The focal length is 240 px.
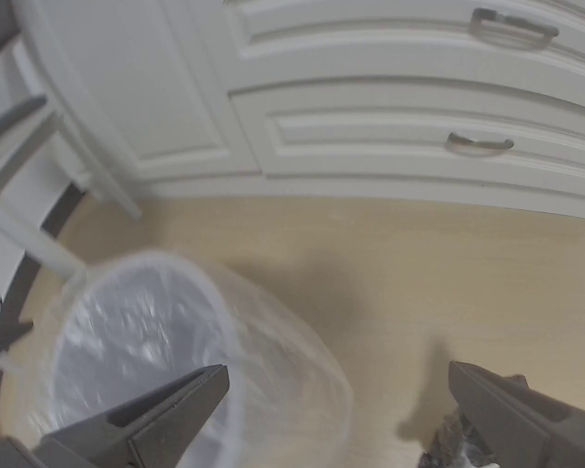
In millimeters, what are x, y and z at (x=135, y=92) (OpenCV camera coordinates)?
(-312, -270, 394)

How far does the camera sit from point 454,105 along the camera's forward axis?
27.0 centimetres

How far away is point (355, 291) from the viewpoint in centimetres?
38.7

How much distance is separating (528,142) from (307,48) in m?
0.363

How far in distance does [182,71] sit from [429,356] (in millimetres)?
592

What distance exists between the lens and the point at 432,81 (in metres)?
0.255

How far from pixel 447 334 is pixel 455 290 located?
3.06 inches

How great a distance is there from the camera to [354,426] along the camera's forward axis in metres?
0.267

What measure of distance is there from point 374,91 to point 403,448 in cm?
49.8

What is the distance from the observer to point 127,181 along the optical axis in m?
0.655

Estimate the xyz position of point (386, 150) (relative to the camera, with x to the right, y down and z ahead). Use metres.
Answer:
(0.156, -0.143, 0.376)

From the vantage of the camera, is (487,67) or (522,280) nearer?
(487,67)

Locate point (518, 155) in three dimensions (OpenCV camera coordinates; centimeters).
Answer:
(36.5, -13.9, 28.0)

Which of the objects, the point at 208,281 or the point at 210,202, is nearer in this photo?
the point at 208,281

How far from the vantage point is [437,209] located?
0.434m

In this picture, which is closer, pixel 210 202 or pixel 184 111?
pixel 184 111

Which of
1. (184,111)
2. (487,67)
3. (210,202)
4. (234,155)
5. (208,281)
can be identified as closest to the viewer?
(208,281)

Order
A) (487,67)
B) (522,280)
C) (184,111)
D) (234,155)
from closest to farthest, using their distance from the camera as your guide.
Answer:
(487,67) < (522,280) < (184,111) < (234,155)

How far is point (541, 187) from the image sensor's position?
0.302 m

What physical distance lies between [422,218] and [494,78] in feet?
0.930

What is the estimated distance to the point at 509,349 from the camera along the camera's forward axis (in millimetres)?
251

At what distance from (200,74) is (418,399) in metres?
0.591

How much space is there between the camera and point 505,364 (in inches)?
9.52
